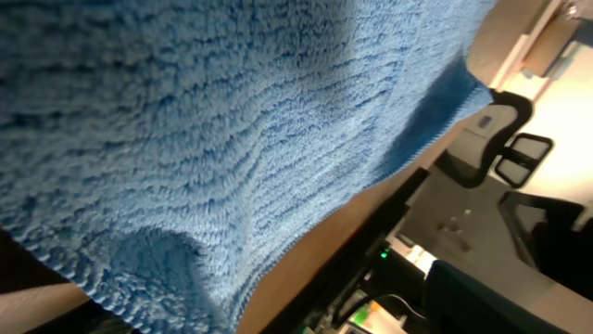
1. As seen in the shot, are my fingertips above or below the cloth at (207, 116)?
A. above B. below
B
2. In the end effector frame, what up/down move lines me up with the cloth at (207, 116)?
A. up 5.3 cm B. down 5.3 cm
A
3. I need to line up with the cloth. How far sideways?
left 2.0 cm
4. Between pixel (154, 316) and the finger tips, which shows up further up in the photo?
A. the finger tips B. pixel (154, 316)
A
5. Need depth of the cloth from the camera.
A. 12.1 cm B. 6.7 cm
B
